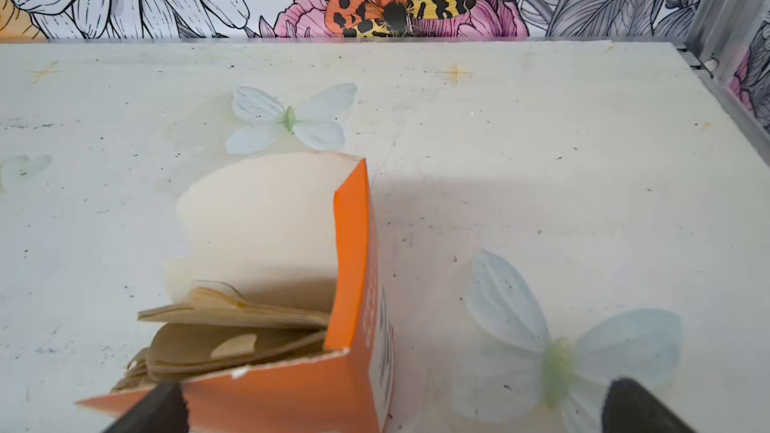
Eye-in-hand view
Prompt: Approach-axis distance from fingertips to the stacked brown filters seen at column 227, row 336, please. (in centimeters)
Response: About 3.1cm

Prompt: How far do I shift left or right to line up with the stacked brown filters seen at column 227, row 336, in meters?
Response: Left 0.049m

